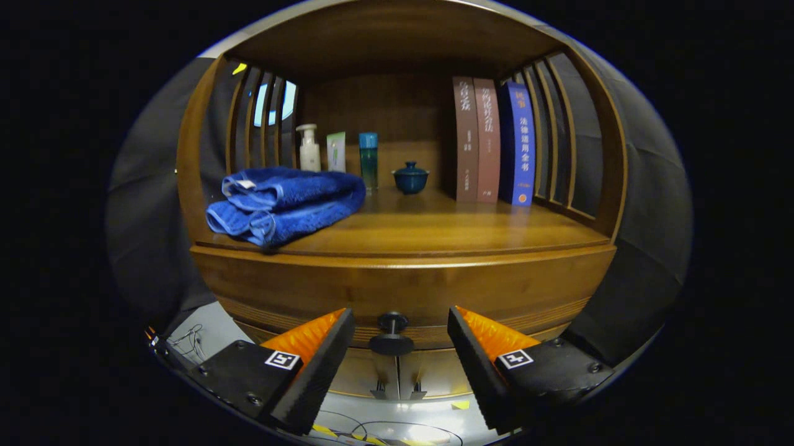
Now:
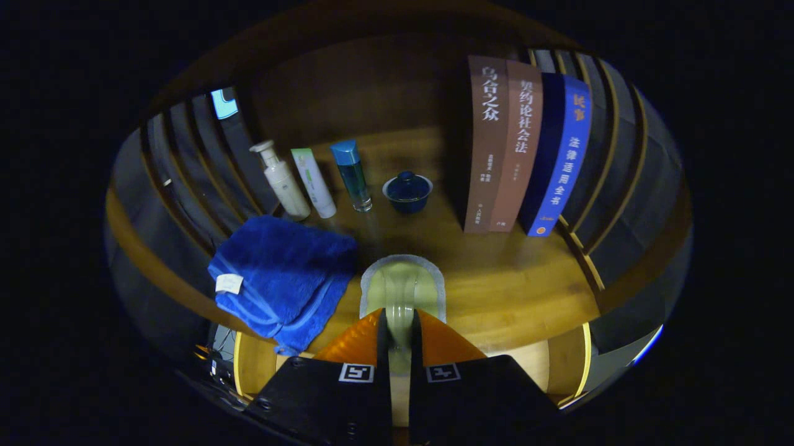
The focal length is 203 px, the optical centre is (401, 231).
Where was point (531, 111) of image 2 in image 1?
[490, 105]
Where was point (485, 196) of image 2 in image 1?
[470, 163]
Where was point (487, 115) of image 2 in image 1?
[464, 107]
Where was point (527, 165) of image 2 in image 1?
[496, 141]
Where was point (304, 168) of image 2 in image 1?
[333, 148]
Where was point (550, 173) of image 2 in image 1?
[513, 145]
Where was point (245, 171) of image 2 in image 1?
[283, 150]
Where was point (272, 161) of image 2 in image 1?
[309, 140]
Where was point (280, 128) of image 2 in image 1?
[318, 128]
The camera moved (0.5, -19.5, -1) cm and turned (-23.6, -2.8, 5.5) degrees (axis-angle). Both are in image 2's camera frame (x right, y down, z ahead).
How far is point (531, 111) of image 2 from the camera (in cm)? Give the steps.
Same point in image 1: (490, 105)
Lens distortion: too large to triangulate
Depth ≈ 13.1 cm
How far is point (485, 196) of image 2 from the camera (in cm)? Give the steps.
Same point in image 1: (470, 163)
Lens distortion: too large to triangulate
Depth ≈ 22.5 cm
